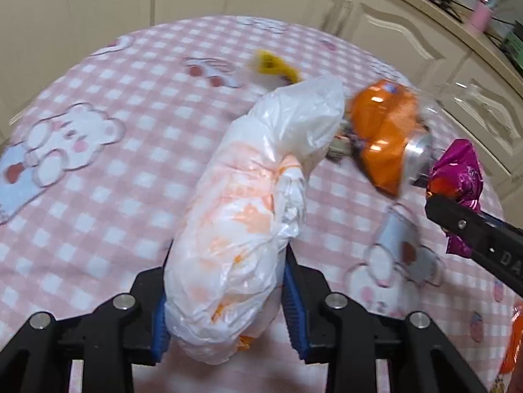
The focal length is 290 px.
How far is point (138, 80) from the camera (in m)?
0.259
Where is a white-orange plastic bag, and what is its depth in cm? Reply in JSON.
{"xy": [244, 213], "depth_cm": 9.3}
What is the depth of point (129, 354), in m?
0.061
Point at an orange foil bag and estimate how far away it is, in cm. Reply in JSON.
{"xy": [384, 118], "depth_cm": 22.4}
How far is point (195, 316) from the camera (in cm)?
7.5
